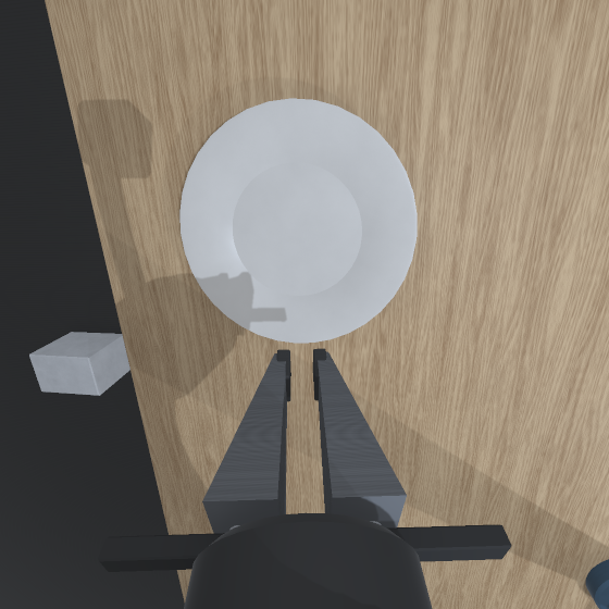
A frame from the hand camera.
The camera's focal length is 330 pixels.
Query: Checking: how far is the plate at (298, 221) from my camera right now? (Unit: centimeters) Just the number.
Result: 30.8
Query: camera distance: the spot at pixel (112, 22) less than the spot at pixel (153, 497)?
Result: Yes
Query: distance the spot at pixel (512, 77) and the plate at (298, 221)
(Unit: centimeters) Just the number.
Result: 19.6
Query: What's the camera depth reading for the spot at pixel (120, 494)? (Unit: centimeters) Just the number.
Result: 175.4
Query: What's the spatial distance between the spot at pixel (153, 497) and the spot at pixel (120, 494)? (Unit: centimeters) Just the number.
Result: 19.1
Query: For this image, is the spot at pixel (179, 438) less than 60 centimetres away from the camera?
Result: Yes
